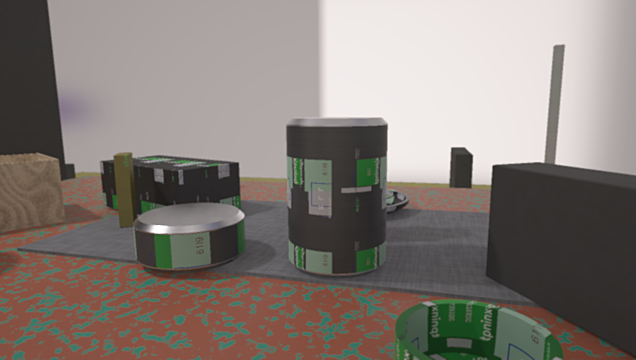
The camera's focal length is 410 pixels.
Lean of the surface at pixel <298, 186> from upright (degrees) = 0
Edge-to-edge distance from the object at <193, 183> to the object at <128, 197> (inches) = 0.6
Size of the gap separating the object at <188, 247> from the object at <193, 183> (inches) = 2.2
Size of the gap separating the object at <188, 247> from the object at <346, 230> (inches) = 1.5
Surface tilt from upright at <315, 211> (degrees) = 0
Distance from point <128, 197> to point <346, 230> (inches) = 9.9
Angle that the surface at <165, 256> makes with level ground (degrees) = 90
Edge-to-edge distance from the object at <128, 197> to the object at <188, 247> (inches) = 3.1
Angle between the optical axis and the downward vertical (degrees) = 81
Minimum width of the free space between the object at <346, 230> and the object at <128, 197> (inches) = 7.5
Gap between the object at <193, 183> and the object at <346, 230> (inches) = 6.0
